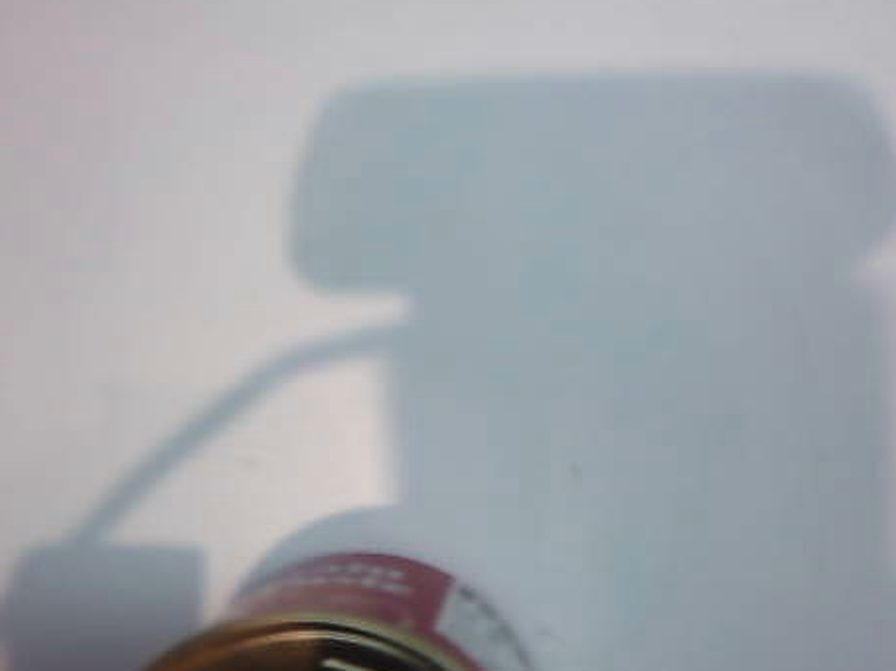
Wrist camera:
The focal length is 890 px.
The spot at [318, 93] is 0mm above the table.
